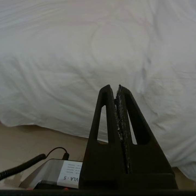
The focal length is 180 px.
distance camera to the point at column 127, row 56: 22.4 in
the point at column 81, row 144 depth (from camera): 39.6 in
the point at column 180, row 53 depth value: 18.3 in
